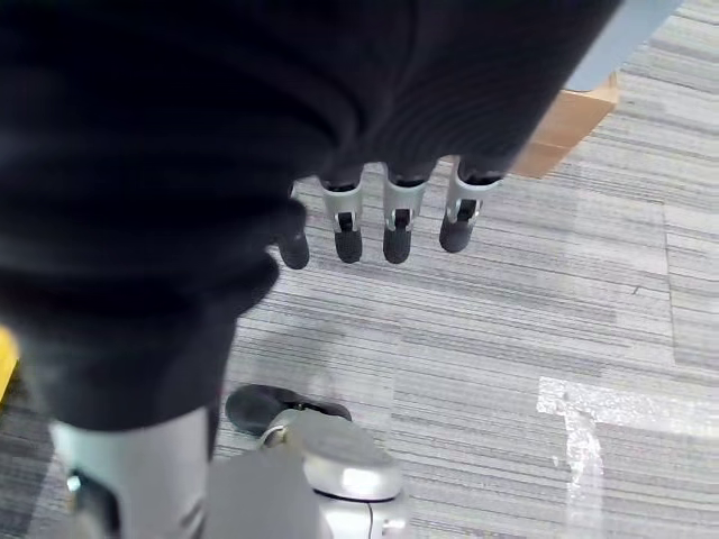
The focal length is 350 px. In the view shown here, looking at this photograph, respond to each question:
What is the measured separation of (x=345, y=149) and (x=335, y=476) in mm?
222

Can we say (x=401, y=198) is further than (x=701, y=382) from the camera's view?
No

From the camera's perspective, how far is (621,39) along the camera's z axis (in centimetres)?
39.7

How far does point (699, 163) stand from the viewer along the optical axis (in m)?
0.699

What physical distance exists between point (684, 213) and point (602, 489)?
1.734 feet

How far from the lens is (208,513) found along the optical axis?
17.0 centimetres

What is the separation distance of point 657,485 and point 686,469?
0.058 metres

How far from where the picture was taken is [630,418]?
1.860 ft

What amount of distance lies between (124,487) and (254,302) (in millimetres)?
68

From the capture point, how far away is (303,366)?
0.552m

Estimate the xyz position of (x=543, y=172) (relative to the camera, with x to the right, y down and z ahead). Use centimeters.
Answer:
(37.2, -21.2, 65.9)

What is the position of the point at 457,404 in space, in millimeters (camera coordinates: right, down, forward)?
(183, 187, 562)

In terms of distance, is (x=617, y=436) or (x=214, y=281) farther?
(x=617, y=436)

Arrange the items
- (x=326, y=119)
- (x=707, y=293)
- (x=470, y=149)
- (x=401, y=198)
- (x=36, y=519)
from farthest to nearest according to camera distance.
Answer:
(x=707, y=293), (x=36, y=519), (x=401, y=198), (x=470, y=149), (x=326, y=119)

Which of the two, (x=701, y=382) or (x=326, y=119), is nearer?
(x=326, y=119)

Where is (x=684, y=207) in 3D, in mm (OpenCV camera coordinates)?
(653, -152, 672)

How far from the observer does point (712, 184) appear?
68.5 cm

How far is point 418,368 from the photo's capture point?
570 mm

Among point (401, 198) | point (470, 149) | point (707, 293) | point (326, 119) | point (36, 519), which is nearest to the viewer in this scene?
point (326, 119)

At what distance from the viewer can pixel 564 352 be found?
597 mm

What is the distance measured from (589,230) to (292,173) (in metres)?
0.753

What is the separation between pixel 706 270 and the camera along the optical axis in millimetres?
640

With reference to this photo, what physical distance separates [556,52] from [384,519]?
26.1 centimetres
